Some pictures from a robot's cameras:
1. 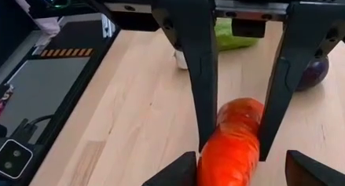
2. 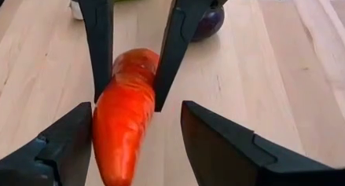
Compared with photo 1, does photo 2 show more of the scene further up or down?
Down
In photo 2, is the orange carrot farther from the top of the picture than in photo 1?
No
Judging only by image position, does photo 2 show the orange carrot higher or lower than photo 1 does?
Higher
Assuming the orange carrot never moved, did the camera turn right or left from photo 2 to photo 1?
Left
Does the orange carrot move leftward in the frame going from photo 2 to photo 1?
No
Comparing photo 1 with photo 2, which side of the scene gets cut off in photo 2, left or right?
Left
